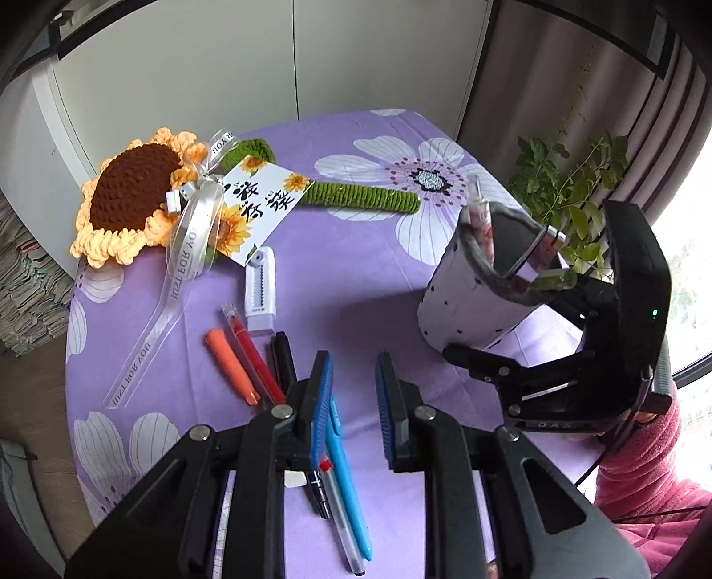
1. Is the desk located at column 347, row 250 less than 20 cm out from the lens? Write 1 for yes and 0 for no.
0
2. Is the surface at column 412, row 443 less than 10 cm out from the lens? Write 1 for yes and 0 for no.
1
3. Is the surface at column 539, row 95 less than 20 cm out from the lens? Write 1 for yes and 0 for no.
0
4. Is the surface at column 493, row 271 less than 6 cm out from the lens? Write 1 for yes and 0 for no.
0
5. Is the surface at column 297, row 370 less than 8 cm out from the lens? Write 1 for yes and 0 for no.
0
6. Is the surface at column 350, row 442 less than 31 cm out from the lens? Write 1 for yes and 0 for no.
1
